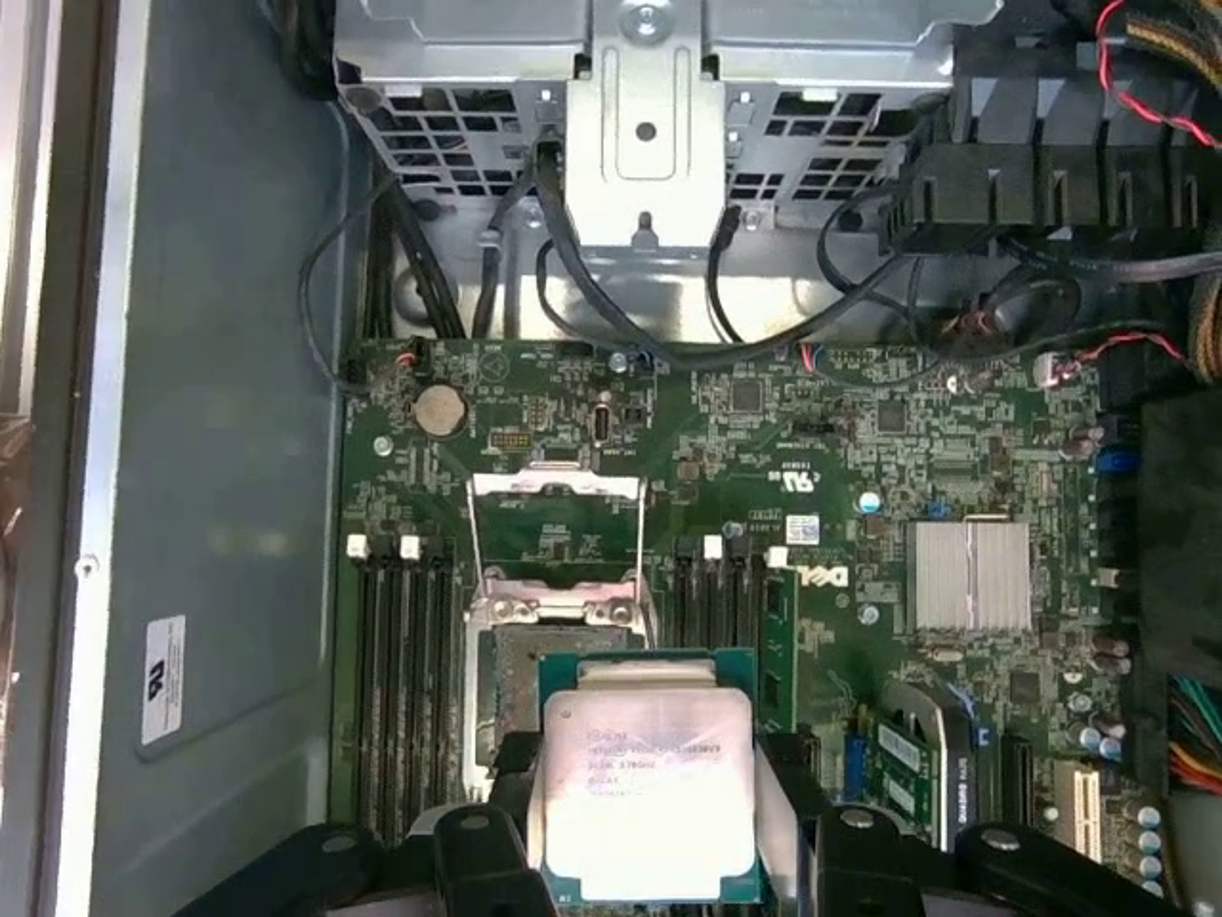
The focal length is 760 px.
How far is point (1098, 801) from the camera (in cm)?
28.0
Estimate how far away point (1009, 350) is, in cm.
29.9
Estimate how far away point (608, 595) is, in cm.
29.2
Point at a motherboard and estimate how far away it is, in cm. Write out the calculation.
Pixel: (854, 524)
Edges: (336, 577), (1100, 618)
Size in the image = sqrt((1100 - 336)^2 + (618 - 577)^2) = 765 px
True size ≈ 30.2 cm
Depth = focal length * true size / size in the image = 760 * 30.2 / 765 = 30.0 cm
